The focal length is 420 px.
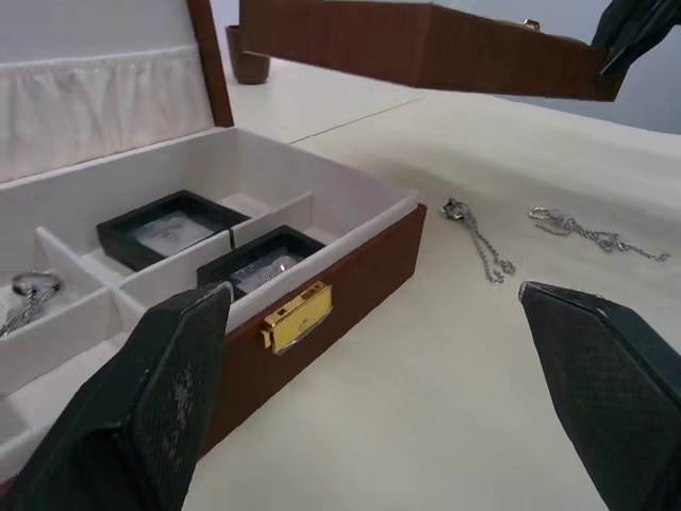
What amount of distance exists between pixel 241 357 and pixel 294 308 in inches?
1.08

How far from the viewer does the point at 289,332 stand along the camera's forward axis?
16.9 centimetres

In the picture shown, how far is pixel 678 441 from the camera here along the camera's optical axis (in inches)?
2.24

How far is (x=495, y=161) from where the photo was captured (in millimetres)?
448

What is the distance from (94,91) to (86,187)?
63mm

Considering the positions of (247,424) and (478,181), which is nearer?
(247,424)

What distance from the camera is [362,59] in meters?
0.178

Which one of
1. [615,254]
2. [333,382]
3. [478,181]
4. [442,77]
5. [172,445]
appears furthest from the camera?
[478,181]

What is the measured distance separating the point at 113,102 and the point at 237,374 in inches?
8.32

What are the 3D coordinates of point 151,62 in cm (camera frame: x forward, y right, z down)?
(28.3, -12.9, -13.1)

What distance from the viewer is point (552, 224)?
0.340 metres

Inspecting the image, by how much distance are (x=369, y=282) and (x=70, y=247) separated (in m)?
0.185

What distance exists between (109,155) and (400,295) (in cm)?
21.1

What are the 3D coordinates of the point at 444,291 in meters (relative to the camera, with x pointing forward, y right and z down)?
(0.262, 0.065, 0.023)

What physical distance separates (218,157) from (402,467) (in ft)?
0.817

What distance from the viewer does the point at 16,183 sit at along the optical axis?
8.86 inches

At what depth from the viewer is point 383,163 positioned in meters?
0.429

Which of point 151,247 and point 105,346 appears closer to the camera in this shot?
point 105,346

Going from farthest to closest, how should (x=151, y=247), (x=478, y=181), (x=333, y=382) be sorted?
(x=478, y=181)
(x=151, y=247)
(x=333, y=382)

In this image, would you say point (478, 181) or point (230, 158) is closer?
point (230, 158)

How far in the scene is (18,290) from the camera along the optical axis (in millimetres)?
221

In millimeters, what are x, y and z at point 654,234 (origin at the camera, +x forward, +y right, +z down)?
(332, 254, -15)

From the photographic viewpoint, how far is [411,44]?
158 millimetres
